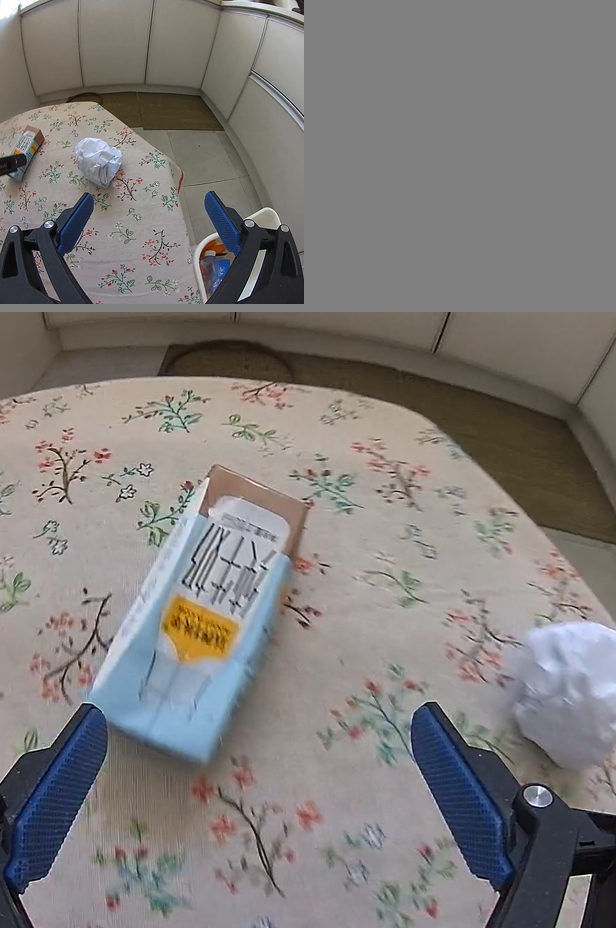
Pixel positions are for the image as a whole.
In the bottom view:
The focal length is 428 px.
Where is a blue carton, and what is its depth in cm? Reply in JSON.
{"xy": [200, 623], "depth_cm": 15.8}
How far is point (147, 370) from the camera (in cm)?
72.2
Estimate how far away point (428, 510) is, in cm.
24.1
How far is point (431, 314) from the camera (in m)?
0.627
